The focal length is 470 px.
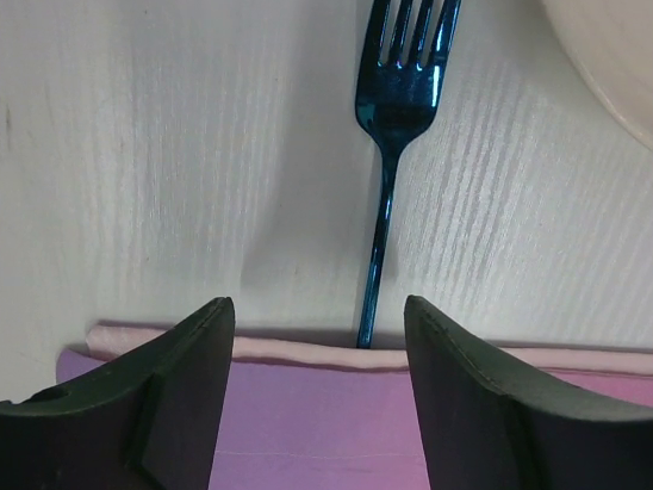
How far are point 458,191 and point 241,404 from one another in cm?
11.3

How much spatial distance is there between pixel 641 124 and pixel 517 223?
43 mm

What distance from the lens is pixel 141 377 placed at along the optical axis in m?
0.083

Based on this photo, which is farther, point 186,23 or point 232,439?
point 232,439

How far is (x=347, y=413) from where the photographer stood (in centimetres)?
18.2

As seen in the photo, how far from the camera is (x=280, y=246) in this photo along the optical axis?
0.494 feet

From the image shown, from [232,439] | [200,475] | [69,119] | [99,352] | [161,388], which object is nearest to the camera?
[161,388]

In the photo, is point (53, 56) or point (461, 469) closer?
point (461, 469)

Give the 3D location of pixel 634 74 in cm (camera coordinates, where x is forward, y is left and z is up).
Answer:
(13.0, -8.5, 4.7)

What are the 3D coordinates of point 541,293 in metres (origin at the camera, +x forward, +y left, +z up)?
(0.162, -0.074, -0.017)

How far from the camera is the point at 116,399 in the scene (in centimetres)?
6.9

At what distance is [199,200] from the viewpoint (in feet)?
0.468

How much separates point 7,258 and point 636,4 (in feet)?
0.655

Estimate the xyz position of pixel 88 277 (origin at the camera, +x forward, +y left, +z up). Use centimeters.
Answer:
(15.3, 8.0, -1.1)

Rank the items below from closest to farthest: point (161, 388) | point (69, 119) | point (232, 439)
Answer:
point (161, 388) < point (69, 119) < point (232, 439)

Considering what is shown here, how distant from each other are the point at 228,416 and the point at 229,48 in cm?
13.4

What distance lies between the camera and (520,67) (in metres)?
0.129

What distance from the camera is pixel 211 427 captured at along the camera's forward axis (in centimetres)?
11.9

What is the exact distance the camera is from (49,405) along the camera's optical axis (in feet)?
0.209

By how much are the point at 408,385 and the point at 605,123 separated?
0.110m

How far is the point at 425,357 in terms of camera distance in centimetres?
11.9

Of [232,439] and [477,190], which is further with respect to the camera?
[232,439]

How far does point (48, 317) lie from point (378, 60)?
5.48 inches
